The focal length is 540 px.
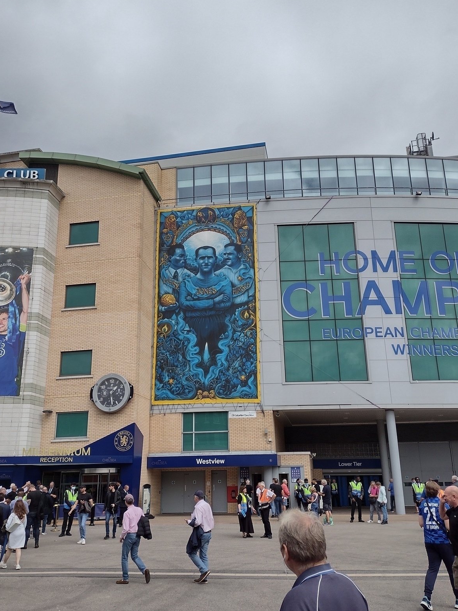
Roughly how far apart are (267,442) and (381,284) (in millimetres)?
12356

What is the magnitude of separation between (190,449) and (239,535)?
41.1 feet

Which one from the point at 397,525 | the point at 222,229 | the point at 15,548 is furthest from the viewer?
the point at 222,229

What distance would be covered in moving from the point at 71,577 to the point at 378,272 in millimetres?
28275

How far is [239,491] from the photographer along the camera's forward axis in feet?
61.4

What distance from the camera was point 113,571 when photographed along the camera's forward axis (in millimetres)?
11969

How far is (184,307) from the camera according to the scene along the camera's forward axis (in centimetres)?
3481

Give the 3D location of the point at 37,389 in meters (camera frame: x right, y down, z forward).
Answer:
(-11.02, 4.85, 31.00)

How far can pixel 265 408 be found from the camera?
107ft

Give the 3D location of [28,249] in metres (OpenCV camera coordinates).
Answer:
(-12.29, -3.42, 33.22)

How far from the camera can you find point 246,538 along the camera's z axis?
1878 centimetres

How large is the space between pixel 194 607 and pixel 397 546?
31.4ft

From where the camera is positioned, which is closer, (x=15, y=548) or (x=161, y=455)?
(x=15, y=548)

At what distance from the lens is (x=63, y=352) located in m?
32.7

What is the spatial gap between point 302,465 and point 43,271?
19.3 m

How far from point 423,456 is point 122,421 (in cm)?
2253

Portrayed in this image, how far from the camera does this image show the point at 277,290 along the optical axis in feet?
115

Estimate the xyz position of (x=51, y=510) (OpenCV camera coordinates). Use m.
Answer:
(-7.24, 8.33, 21.79)

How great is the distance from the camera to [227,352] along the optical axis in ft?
110

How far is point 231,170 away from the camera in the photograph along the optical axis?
39.1 metres

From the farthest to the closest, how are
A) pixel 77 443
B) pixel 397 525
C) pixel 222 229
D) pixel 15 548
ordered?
pixel 222 229 > pixel 77 443 > pixel 397 525 > pixel 15 548

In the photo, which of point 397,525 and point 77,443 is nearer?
point 397,525
